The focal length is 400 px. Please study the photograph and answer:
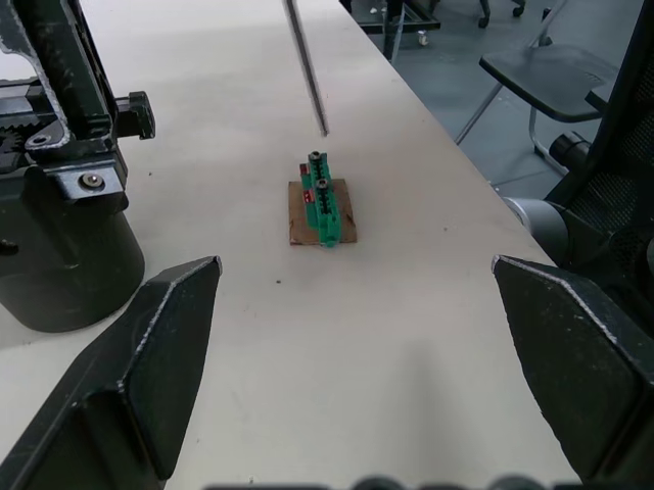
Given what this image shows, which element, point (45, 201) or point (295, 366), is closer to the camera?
point (45, 201)

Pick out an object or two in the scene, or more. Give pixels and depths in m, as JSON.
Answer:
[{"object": "small green block", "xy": [321, 209], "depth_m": 0.161}]

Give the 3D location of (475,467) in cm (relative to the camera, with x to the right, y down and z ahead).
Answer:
(4.2, 6.1, 10.7)

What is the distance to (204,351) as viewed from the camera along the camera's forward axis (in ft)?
0.29

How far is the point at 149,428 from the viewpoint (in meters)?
0.06

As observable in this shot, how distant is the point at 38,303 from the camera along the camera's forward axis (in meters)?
0.12

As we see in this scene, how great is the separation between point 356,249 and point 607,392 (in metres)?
0.11

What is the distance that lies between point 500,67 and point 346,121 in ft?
3.22

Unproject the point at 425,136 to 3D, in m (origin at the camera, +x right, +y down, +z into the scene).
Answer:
(0.056, -0.060, 0.220)

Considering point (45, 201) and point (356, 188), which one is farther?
point (356, 188)

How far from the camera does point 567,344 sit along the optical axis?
70 mm

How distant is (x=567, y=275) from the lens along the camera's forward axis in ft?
0.26

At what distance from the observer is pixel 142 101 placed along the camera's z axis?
12.3 centimetres

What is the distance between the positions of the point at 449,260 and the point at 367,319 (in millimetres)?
43

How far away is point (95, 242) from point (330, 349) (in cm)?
8.1

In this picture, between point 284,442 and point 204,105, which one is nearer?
point 284,442

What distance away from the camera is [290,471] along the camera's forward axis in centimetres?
10.7

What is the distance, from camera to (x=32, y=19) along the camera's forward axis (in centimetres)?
8.4
